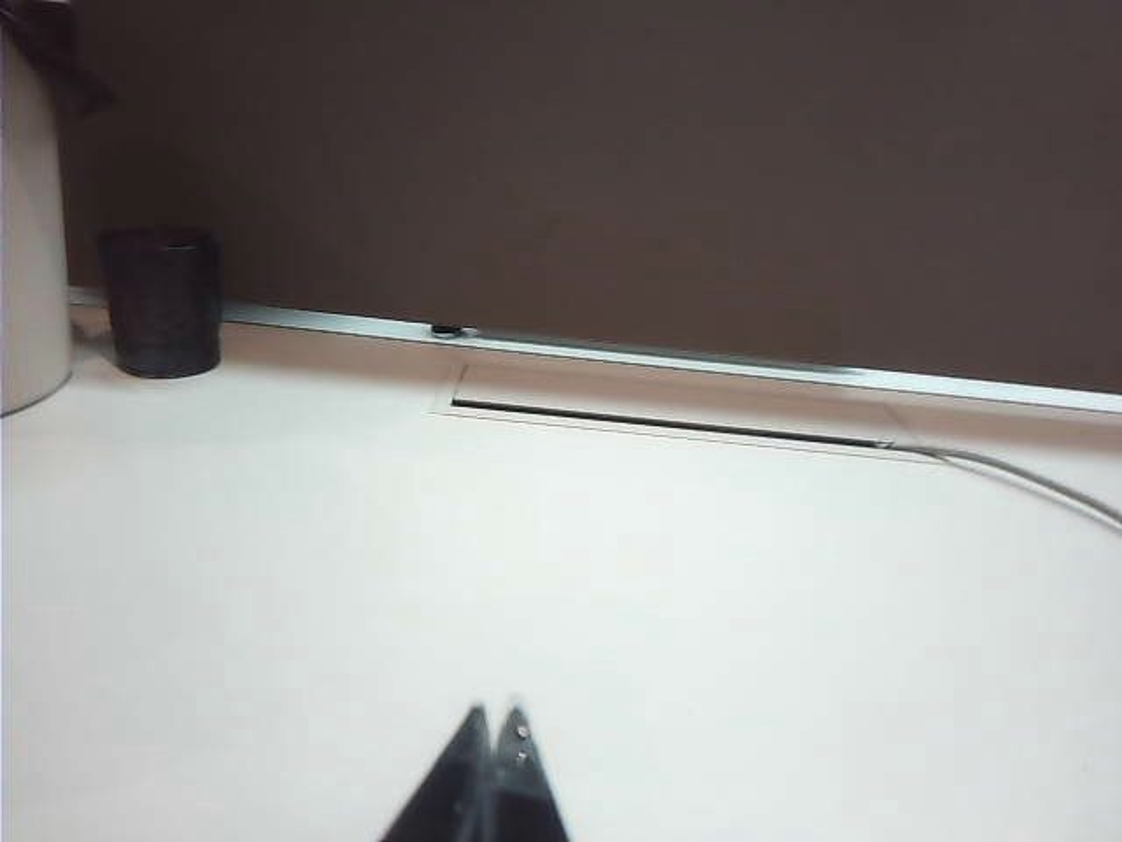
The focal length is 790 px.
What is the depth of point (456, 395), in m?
0.64
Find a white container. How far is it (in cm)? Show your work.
Pixel: (32, 249)
Edges: (35, 72), (35, 400)
Apparent span = 400 - 72 = 328 px
True span ≈ 21.3 cm
Depth = focal length * true span / apparent span = 790 * 21.3 / 328 = 51.3 cm
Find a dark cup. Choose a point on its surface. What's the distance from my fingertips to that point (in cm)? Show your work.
Where the fingertips would meet: pixel (497, 742), depth ≈ 9.5 cm
Dark cup: pixel (162, 271), depth ≈ 58.1 cm
Forward = object depth - fingertip depth = 58.1 - 9.5 = 48.6 cm
Right of the fingertips ≈ -29.1 cm
Down from the fingertips ≈ -14.8 cm
Distance = sqrt(forward^2 + right^2 + down^2) = sqrt(48.6^2 + (-29.1)^2 + (-14.8)^2) = 58.5 cm
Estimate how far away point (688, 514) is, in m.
0.50
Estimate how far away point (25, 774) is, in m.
0.28
